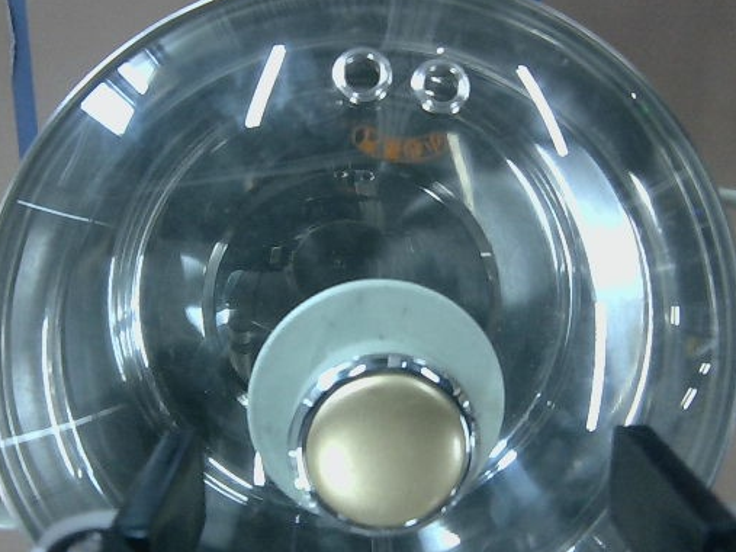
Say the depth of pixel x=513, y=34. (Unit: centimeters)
20.1 centimeters
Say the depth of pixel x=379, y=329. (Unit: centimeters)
16.5 centimeters
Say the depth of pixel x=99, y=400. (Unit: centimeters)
23.5 centimeters
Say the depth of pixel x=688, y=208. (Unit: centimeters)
21.2 centimeters
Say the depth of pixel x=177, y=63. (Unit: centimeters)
20.5 centimeters
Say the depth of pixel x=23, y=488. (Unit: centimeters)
21.4 centimeters
